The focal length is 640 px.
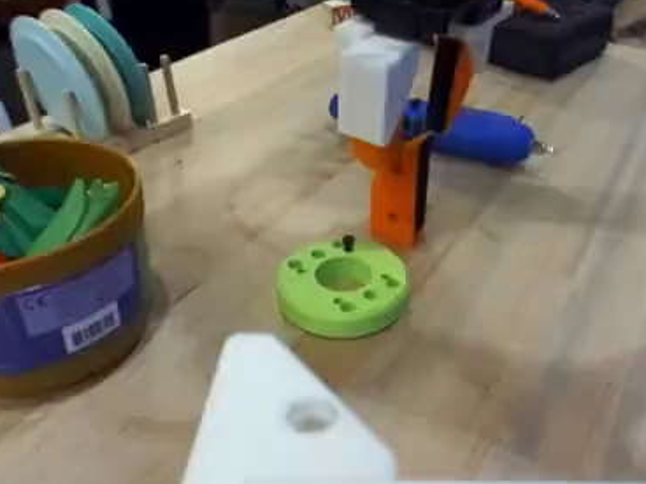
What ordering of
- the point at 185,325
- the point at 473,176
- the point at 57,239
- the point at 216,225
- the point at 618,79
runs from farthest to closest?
1. the point at 618,79
2. the point at 473,176
3. the point at 216,225
4. the point at 185,325
5. the point at 57,239

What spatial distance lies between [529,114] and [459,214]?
0.227m

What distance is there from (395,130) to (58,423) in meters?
0.261

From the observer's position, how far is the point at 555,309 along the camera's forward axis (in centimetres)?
42.3

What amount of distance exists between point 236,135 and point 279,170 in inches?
3.45

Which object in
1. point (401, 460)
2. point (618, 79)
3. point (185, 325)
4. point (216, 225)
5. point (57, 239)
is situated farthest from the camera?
point (618, 79)

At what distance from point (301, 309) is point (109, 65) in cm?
30.0

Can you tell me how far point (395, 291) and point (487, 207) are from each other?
0.529 feet

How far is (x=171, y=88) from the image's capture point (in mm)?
639

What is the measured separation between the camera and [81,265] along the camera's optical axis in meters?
0.339

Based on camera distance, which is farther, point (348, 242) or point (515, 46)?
point (515, 46)

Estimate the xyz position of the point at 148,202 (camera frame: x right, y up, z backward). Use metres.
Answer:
(-0.142, 0.032, -0.547)

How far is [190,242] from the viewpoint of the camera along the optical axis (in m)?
0.498

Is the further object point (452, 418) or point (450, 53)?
point (450, 53)

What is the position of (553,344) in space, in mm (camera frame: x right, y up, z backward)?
(148, -66, -395)

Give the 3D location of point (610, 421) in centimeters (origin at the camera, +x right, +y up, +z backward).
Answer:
(16.2, -10.2, -34.4)

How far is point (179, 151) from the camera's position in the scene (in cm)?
62.0

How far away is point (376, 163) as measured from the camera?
42.4cm

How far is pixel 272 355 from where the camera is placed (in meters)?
0.152

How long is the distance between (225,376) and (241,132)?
52.7cm

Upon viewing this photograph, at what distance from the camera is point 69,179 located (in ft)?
1.392

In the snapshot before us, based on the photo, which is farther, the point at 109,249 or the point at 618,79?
the point at 618,79

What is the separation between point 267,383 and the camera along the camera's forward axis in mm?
143
